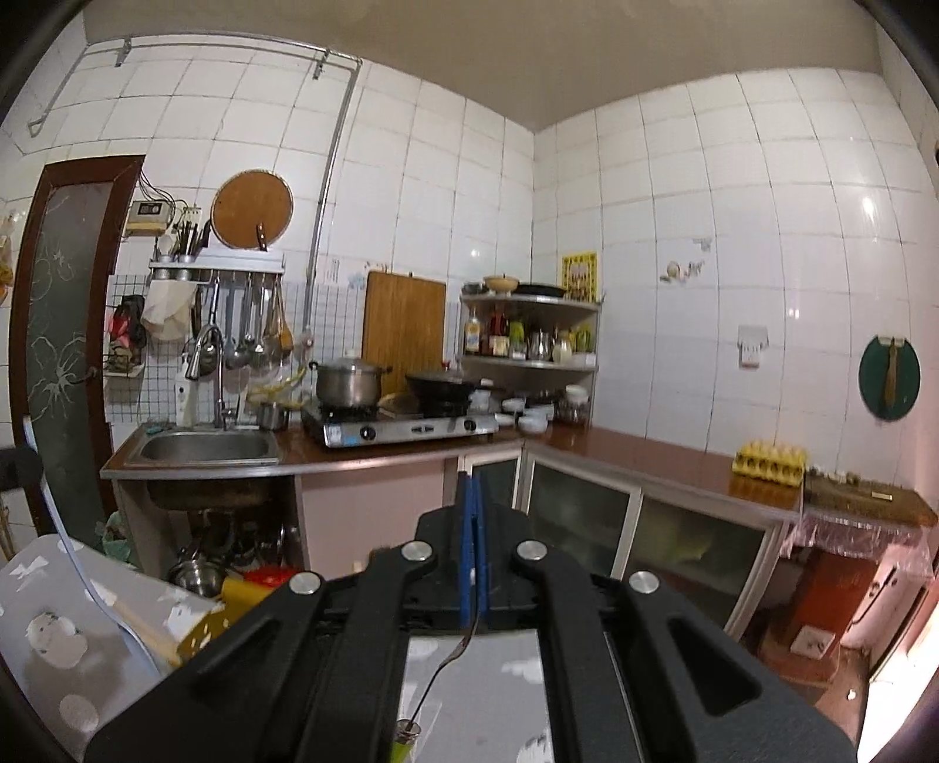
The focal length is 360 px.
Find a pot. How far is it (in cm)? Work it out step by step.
Pixel: (347, 382)
Edges: (350, 358), (350, 407)
Size in pixels = 407 - 358 = 49 px
True size: about 17.2 cm
Depth = focal length * true size / size in pixels = 360 * 17.2 / 49 = 126.4 cm
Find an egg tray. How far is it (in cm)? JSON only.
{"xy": [777, 465], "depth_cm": 89.8}
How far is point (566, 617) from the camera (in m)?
0.057
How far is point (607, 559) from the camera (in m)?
1.167
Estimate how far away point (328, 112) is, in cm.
130.8
